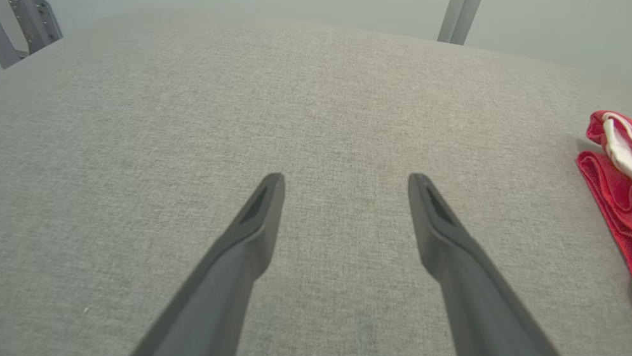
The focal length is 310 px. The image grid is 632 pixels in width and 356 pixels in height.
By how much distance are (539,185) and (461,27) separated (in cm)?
62.0

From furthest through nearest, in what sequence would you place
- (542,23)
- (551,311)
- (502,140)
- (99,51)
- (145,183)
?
(542,23)
(99,51)
(502,140)
(145,183)
(551,311)

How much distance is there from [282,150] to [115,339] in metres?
0.13

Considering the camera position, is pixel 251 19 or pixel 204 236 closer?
pixel 204 236

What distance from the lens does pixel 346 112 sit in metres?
0.25

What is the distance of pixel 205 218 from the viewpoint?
0.588 ft

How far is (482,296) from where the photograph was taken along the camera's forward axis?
6.3 centimetres

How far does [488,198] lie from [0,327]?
0.877ft

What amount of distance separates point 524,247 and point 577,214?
5.6 centimetres

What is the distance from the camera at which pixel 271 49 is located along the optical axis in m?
0.33

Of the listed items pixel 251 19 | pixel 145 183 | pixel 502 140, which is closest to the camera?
pixel 145 183

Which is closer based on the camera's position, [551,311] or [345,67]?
[551,311]

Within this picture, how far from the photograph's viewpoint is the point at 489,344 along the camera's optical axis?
0.06m

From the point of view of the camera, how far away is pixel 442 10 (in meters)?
0.66

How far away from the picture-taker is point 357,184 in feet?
0.66

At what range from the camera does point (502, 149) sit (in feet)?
0.76

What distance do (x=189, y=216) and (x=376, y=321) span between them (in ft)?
0.38

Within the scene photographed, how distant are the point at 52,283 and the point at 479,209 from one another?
0.24m

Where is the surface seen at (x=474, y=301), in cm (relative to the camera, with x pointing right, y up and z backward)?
(3.4, -2.6, -6.4)

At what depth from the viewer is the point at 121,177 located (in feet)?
0.64

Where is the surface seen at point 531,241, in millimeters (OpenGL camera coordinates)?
(131, -39, -180)

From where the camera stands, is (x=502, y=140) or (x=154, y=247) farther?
(x=502, y=140)

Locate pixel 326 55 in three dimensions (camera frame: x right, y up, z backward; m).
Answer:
(0.012, 0.131, -0.324)
